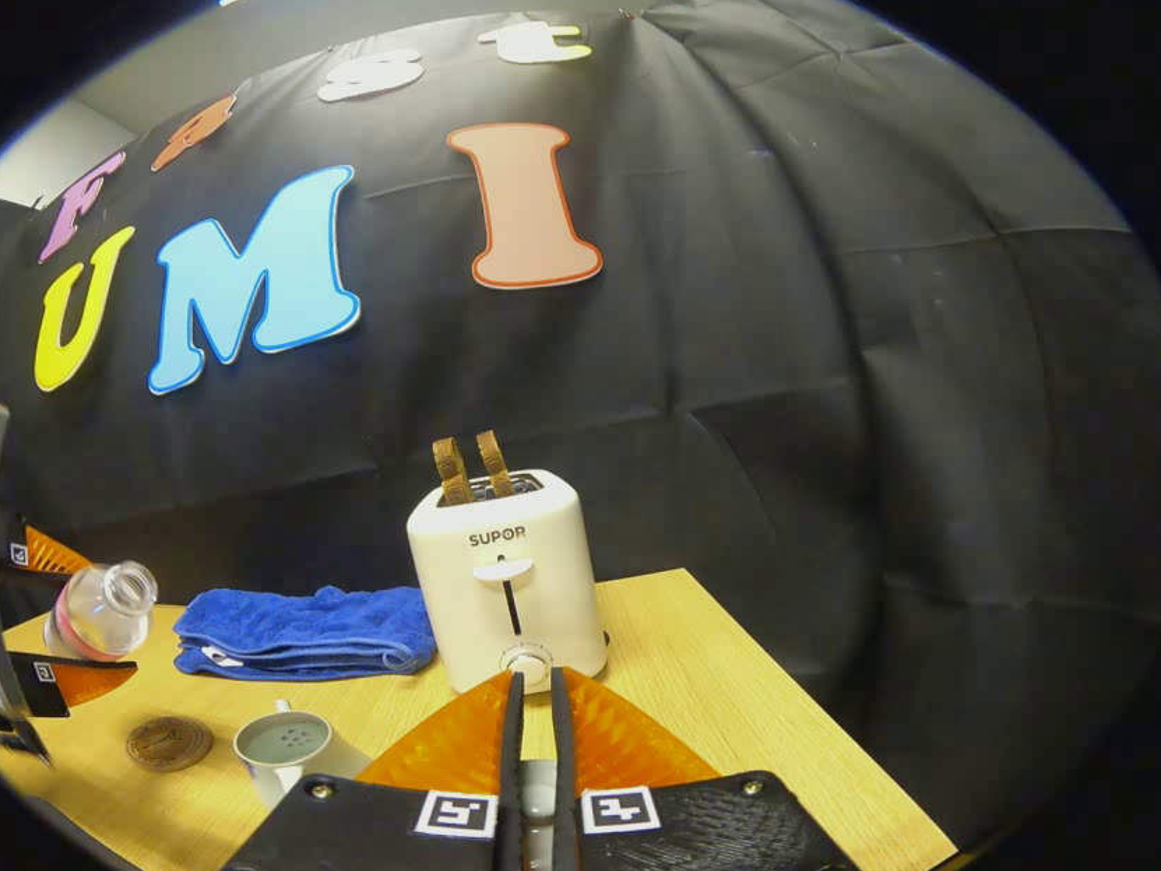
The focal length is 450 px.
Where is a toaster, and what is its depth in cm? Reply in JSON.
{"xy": [502, 552], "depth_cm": 27.9}
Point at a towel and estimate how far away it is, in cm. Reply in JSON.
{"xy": [259, 636], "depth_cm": 38.1}
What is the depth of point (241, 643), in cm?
36.9
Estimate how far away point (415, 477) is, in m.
0.508
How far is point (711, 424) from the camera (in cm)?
49.4
